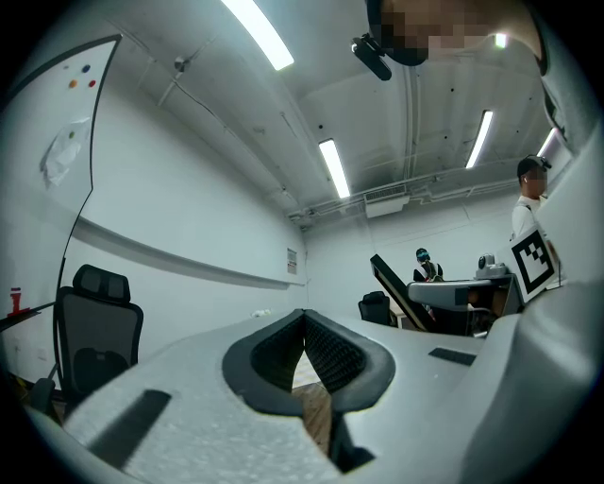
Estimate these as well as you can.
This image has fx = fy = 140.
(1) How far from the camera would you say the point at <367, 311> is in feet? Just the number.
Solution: 7.1
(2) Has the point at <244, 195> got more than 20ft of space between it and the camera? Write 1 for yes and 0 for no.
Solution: 0
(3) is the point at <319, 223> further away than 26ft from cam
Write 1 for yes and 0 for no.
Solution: 0
